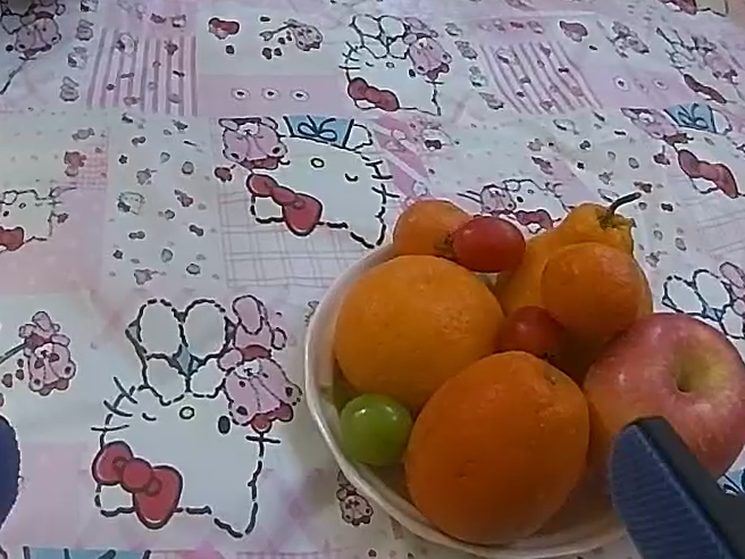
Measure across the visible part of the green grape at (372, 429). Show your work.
True size ~ 3.2 cm
Edges: (362, 465), (382, 395)
Size in pixels = sqrt((382 - 362)**2 + (465 - 395)**2) = 73 px
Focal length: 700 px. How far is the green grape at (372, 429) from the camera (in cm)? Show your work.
Depth = focal length * true size / size in pixels = 700 * 3.2 / 73 = 30.7 cm
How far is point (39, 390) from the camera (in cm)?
31.9
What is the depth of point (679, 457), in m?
0.09
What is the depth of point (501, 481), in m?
0.24
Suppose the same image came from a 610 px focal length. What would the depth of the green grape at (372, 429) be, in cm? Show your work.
Depth = focal length * true size / size in pixels = 610 * 3.2 / 73 = 26.7 cm
